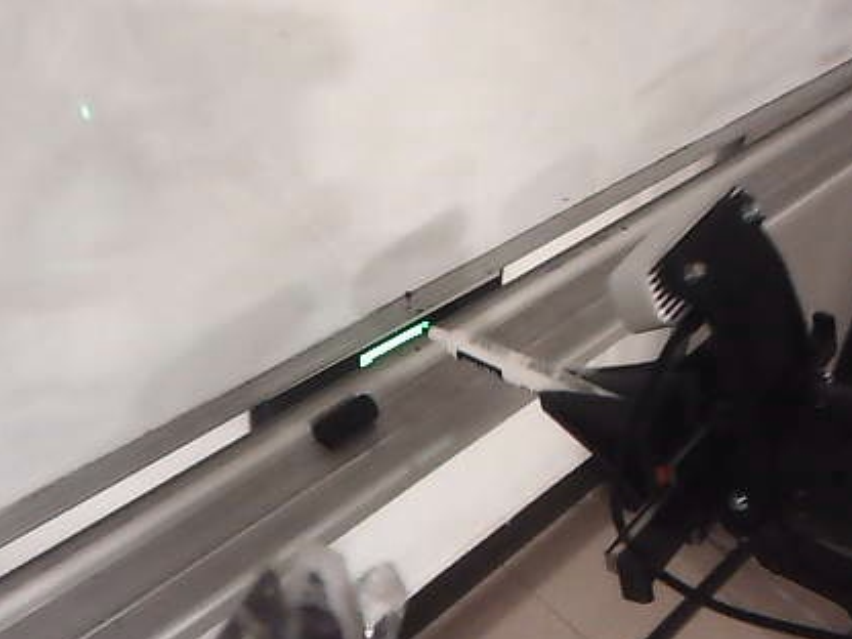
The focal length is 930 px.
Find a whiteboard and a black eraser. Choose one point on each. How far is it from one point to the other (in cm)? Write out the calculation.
Whiteboard: at (54, 173), depth ≈ 31.7 cm
Black eraser: at (345, 420), depth ≈ 46.6 cm
Gap across the image ≈ 14.9 cm
Depth gap = 46.6 − 31.7 = 14.9 cm
Total distance = √(gap across the image² + depth gap²) = √(14.9² + 14.9²) = 21.1 cm
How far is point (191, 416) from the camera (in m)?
0.43
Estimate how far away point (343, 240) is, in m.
0.44
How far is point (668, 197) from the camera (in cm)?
65.3
